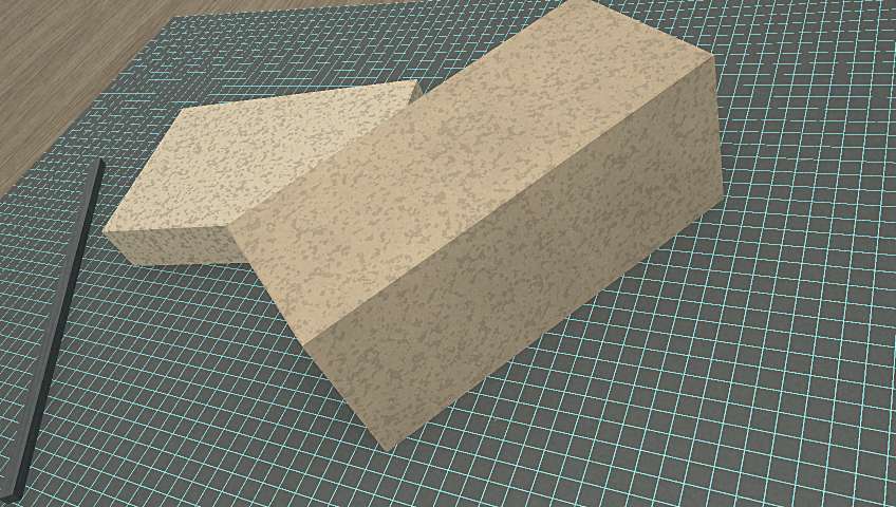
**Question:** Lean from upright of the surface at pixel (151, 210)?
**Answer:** approx. 90°

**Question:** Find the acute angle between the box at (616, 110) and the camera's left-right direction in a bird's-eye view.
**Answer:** approx. 33°

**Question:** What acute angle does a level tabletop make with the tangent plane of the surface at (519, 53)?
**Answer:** approx. 0°

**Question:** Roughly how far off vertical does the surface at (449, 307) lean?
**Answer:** approx. 0°

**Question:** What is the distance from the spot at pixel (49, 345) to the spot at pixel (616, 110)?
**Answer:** approx. 34.4 centimeters

